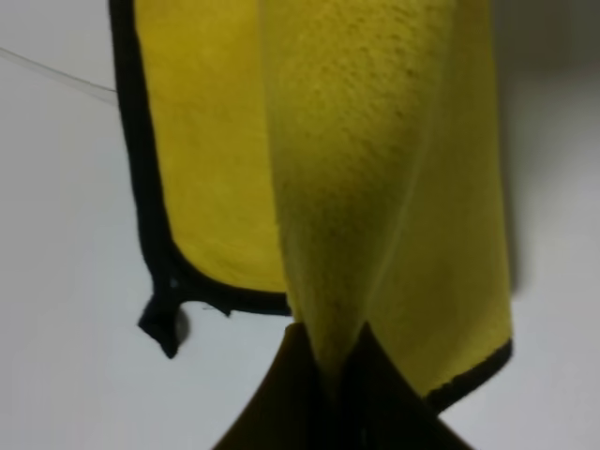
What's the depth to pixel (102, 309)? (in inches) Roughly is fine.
11 in.
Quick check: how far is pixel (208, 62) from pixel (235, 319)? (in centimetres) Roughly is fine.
11 cm.
